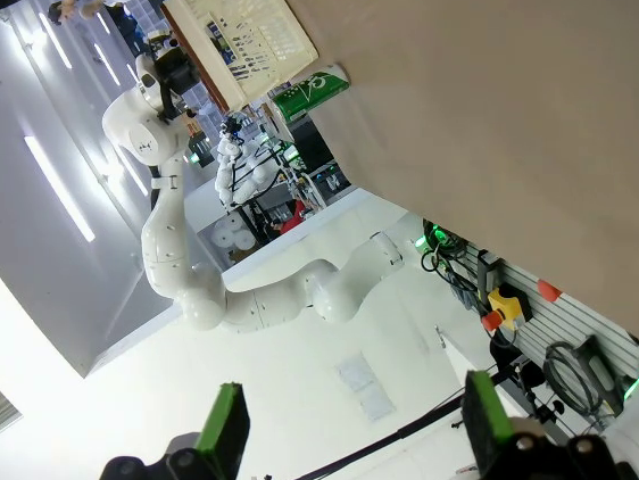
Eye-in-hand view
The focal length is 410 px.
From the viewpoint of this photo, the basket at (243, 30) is 68.0 centimeters away.
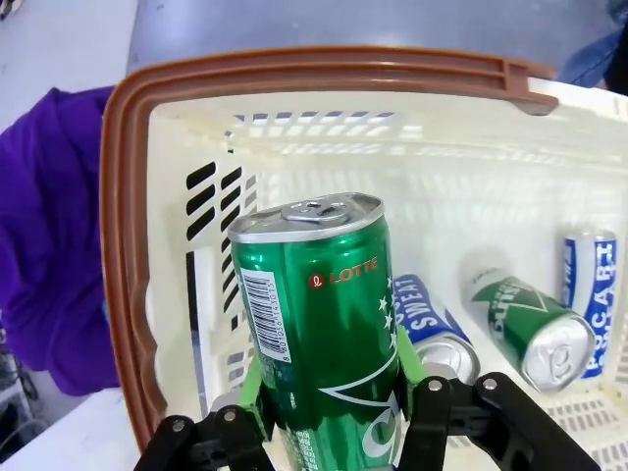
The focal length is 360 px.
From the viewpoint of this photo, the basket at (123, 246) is 11.2 centimeters away.
